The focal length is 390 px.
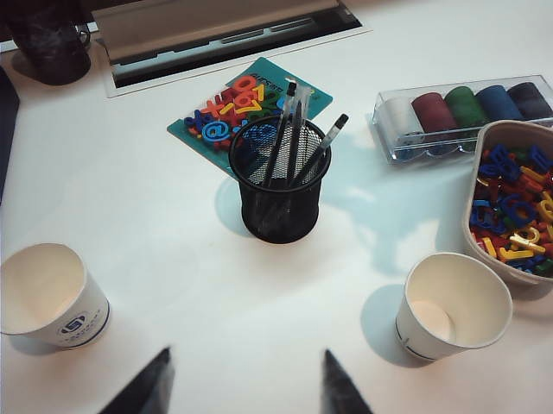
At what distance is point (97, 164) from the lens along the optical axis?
1.519 ft

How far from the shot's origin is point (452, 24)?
0.608m

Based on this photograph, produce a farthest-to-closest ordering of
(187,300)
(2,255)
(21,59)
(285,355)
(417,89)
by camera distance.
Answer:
(21,59) → (417,89) → (2,255) → (187,300) → (285,355)

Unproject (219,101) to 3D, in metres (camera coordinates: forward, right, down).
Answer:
(0.504, -0.082, -0.137)

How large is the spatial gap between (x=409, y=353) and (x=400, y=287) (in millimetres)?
62

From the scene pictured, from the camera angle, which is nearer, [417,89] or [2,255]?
[2,255]

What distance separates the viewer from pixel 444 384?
33.3 centimetres

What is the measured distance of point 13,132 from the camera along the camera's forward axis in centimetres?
48.7

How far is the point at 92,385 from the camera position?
0.334 meters

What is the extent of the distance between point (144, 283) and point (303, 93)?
9.27 inches

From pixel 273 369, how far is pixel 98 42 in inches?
20.90

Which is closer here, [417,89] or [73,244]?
[73,244]

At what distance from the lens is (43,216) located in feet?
1.394

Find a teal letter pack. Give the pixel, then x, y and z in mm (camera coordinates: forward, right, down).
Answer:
[250, 103], at (499, -43, -133)

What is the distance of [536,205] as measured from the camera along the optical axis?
0.400 m

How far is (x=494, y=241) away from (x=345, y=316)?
0.531ft

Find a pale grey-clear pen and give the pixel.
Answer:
[296,129]

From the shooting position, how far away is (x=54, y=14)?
1.572 ft

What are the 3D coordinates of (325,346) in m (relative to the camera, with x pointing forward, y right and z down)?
(0.350, 0.037, 0.124)

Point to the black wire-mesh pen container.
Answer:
[280,185]
